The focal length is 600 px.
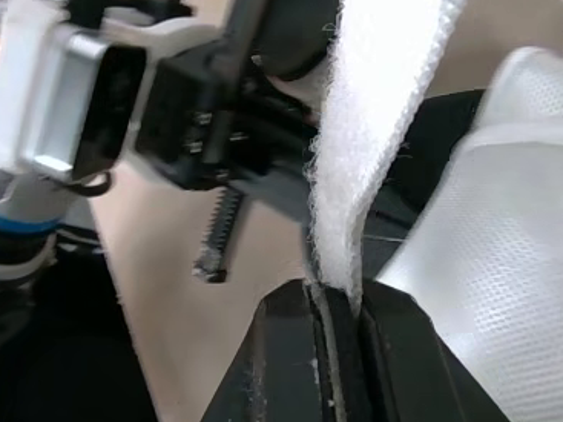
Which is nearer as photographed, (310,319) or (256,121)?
(310,319)

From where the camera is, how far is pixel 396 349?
0.07m

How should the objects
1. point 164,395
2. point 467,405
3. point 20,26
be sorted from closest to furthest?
point 467,405, point 20,26, point 164,395

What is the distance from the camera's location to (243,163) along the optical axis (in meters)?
0.22

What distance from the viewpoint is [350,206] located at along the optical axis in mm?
83

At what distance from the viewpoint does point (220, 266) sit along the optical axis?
0.852 ft

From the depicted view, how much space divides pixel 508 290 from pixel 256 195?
0.10 metres

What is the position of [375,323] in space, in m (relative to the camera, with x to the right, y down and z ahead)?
(0.011, 0.014, 0.073)

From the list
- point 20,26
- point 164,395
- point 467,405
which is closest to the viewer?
point 467,405

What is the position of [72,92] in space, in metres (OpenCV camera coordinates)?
(-0.058, -0.032, 0.168)

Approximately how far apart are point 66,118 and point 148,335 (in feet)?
0.65

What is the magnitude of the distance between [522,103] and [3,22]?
151mm

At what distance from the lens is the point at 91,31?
175mm

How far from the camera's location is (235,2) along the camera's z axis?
20.4 centimetres

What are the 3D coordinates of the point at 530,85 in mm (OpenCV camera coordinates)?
(75, -38, 184)

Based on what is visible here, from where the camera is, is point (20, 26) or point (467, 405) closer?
point (467, 405)

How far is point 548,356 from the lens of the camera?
5.75 inches

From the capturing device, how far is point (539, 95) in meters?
0.18

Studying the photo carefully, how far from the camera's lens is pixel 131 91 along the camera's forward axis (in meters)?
0.20

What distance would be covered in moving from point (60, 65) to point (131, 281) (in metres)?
0.23

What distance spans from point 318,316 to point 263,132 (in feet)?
0.48

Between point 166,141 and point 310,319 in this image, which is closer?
point 310,319

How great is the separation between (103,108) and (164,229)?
18.6 cm
